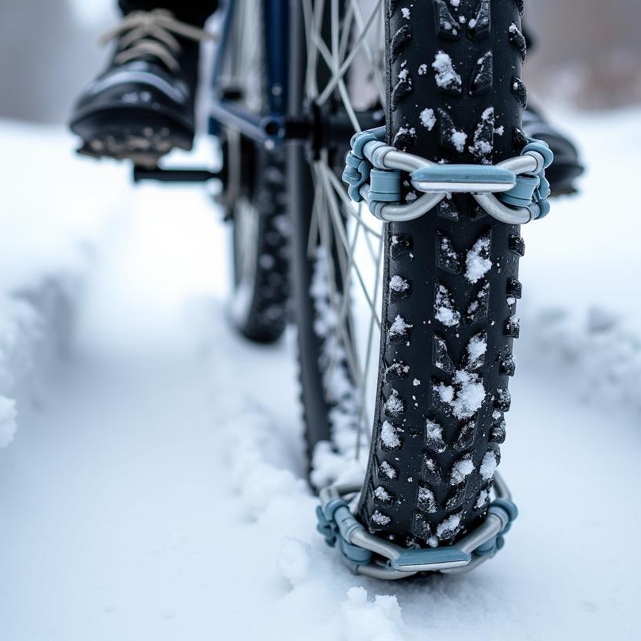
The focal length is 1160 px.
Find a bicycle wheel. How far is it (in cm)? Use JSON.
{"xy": [253, 164], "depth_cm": 135.8}
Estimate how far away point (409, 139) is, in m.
0.768
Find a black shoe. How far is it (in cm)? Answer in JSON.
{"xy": [143, 92], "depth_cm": 109.8}
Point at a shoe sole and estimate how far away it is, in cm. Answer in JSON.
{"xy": [130, 136], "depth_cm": 111.6}
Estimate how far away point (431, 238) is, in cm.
76.5
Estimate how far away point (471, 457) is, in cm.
79.1
